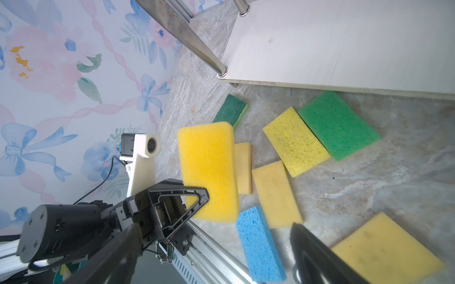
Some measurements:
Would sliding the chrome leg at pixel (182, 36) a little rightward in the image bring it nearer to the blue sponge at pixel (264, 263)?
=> Yes.
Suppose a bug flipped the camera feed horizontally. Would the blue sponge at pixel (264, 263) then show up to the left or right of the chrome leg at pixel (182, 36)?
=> Left.
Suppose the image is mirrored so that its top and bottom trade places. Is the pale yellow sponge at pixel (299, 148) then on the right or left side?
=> Right.
